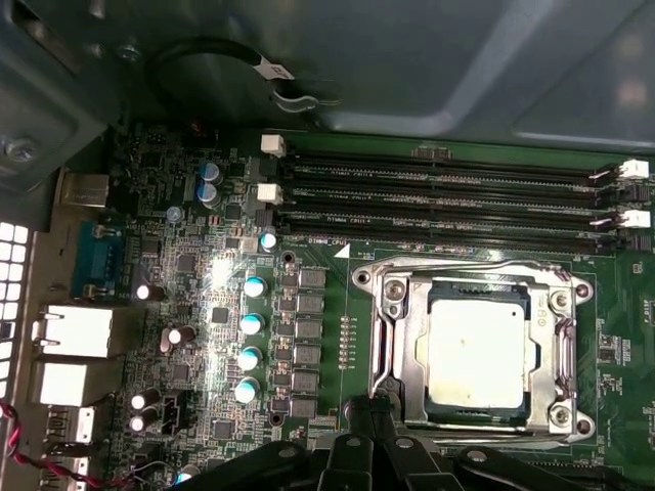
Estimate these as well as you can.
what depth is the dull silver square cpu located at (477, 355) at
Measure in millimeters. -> 161 mm
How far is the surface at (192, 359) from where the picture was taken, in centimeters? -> 16.7 cm
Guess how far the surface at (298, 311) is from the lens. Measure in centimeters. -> 16.4 cm
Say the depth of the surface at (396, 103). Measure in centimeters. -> 16.1 cm
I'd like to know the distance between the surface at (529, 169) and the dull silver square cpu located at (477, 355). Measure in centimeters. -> 8.4 cm
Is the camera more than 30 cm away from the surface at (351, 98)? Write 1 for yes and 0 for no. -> 0
